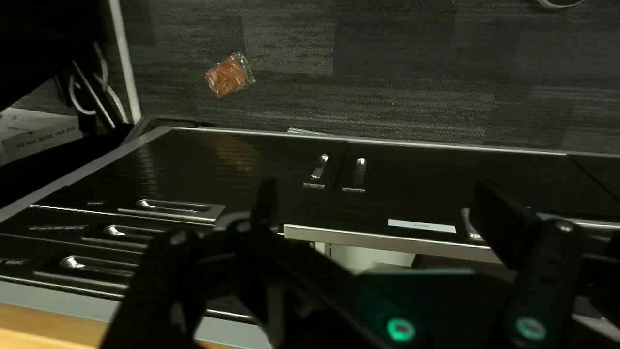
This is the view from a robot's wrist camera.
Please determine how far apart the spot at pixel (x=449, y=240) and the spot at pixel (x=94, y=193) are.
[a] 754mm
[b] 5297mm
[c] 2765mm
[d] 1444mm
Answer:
a
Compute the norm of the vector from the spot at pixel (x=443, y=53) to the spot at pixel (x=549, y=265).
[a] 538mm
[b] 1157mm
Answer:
b
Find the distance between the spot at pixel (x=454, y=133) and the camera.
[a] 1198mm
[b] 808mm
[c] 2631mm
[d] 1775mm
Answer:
a
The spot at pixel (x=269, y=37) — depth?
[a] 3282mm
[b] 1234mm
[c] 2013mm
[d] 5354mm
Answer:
b
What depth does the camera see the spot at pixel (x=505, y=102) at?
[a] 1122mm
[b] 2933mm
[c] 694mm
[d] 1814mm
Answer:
a
